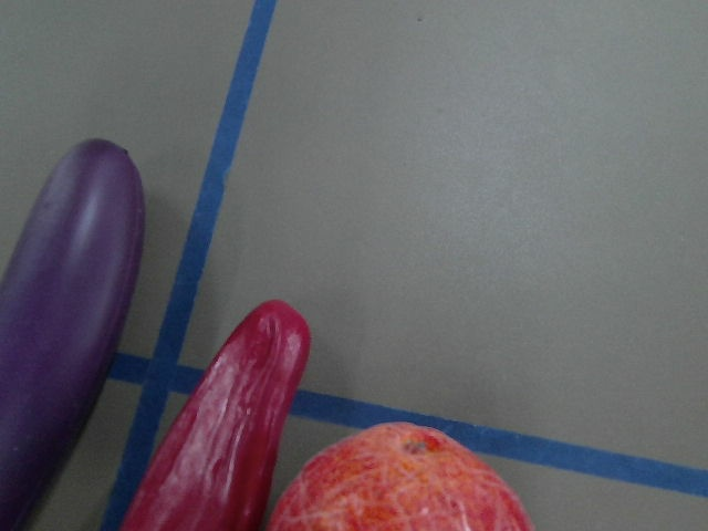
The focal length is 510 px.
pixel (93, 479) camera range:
0.184 m.
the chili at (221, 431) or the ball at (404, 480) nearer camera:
The ball.
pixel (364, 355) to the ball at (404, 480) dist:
0.075 m.
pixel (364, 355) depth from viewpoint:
0.202 m.
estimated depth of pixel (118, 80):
0.225 m.
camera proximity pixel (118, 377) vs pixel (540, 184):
Pixel (118, 377).
